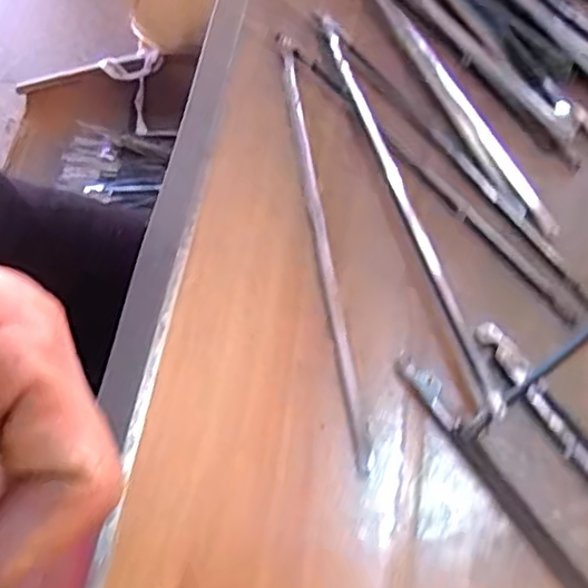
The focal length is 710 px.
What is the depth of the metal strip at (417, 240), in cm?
26.2
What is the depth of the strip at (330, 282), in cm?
25.7
